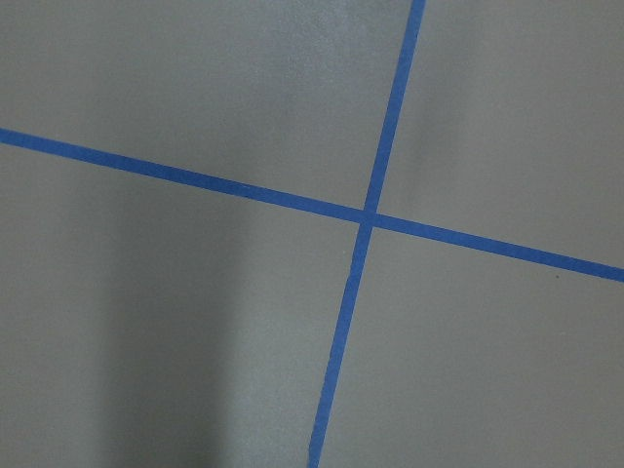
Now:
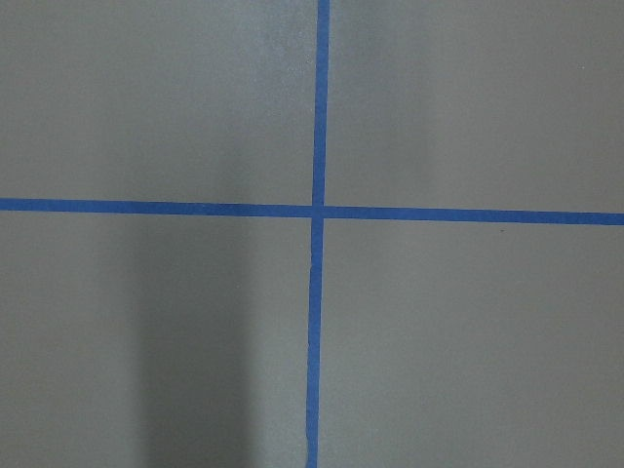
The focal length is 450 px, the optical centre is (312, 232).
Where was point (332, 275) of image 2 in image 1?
[370, 289]
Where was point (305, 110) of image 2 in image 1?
[377, 103]
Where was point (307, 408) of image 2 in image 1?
[315, 423]
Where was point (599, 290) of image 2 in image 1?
out of view
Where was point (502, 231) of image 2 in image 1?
[557, 277]
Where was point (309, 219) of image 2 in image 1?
[356, 225]
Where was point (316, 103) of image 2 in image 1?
[390, 98]
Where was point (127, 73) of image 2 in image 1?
[185, 18]
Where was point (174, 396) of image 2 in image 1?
[174, 386]
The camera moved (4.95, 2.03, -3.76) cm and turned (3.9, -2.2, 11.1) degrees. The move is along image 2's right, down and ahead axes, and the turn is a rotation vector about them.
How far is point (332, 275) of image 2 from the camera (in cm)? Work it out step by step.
Match in image 1: (370, 289)
Lens distortion: small
Corrected for the turn = (370, 289) rotated by (-3.9, 2.2, -11.1) degrees = (401, 307)
Parallax in x = 401 − 332 = 69 px
Pixels from centre = 401 − 312 = 89 px
Depth = (focal length × move right − pixels from centre × move ahead) ÷ parallax = (450 × 4.95 − 89 × (-3.76)) ÷ 69 = (2227.5 − (-334.64)) ÷ 69 = 2562.14 ÷ 69 = 37.1 cm
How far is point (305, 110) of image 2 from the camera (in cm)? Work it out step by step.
Match in image 1: (377, 103)
Lens distortion: small
Corrected for the turn = (377, 103) rotated by (-3.9, 2.2, -11.1) degrees = (370, 123)
Parallax in x = 370 − 305 = 65 px
Pixels from centre = 370 − 312 = 58 px
Depth = (focal length × move right − pixels from centre × move ahead) ÷ parallax = (450 × 4.95 − 58 × (-3.76)) ÷ 65 = (2227.5 − (-218.08)) ÷ 65 = 2445.58 ÷ 65 = 37.6 cm
